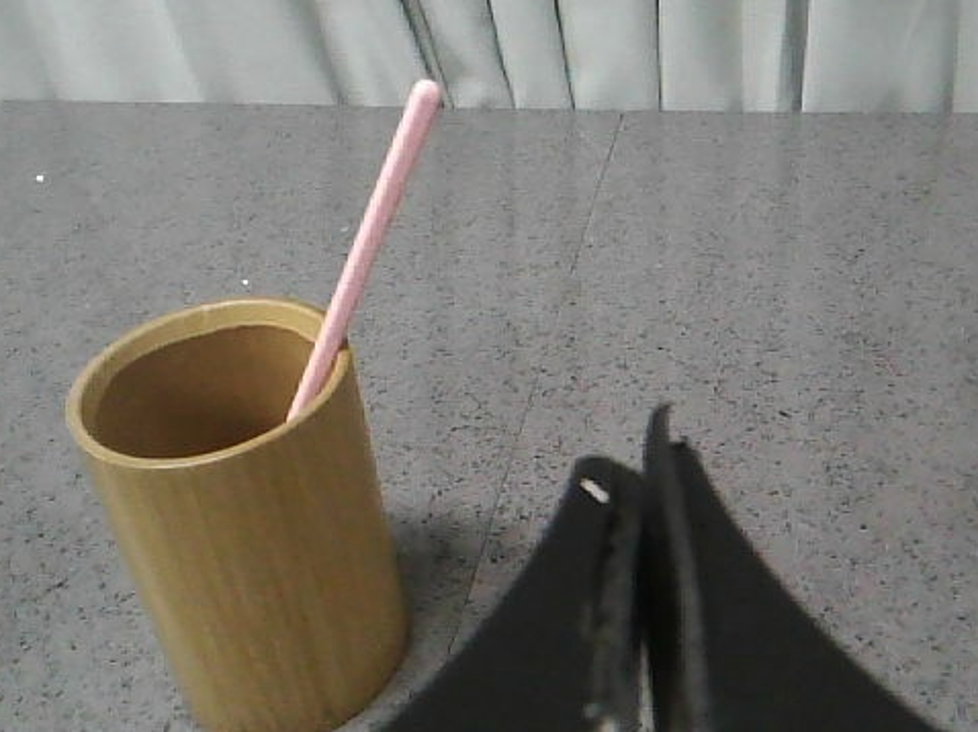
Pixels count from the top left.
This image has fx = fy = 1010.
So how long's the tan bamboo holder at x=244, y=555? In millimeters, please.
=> I'd guess 149 mm.
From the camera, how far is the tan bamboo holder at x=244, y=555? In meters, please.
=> About 0.294 m from the camera.
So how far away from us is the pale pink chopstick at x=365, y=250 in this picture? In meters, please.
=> Roughly 0.302 m.
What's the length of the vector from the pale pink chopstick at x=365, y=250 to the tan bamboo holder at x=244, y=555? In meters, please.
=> Somewhere around 0.094 m.
